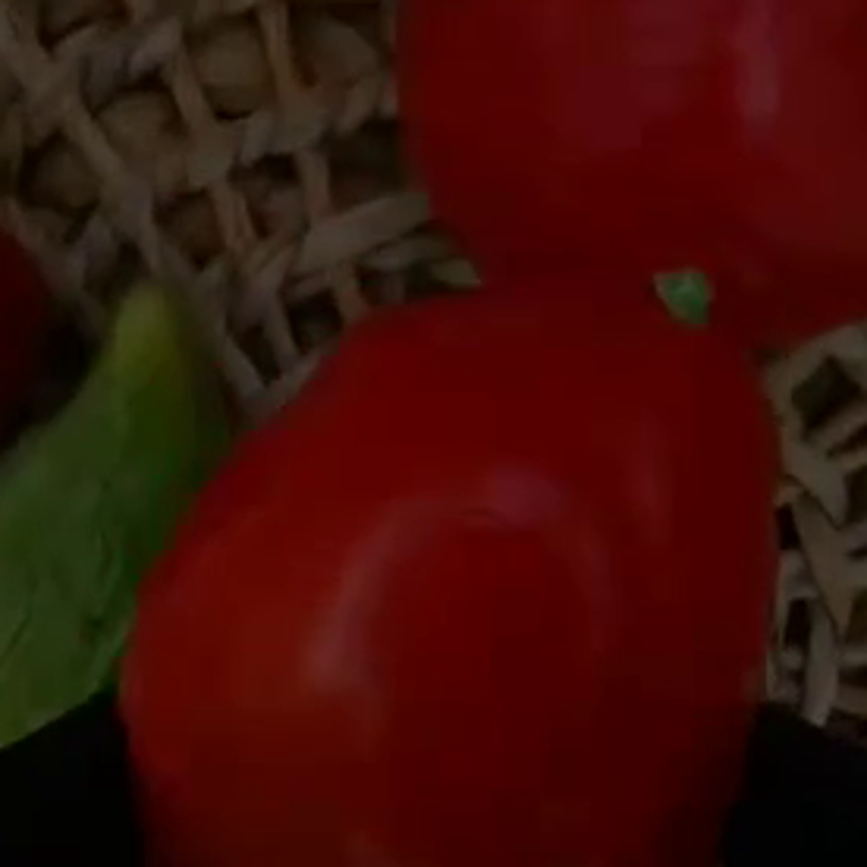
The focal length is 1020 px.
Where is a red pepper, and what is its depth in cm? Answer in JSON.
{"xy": [435, 689], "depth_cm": 7.7}
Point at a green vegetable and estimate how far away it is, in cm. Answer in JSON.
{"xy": [10, 595], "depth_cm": 13.9}
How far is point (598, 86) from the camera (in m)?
0.118
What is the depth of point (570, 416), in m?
0.079
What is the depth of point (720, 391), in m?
0.087
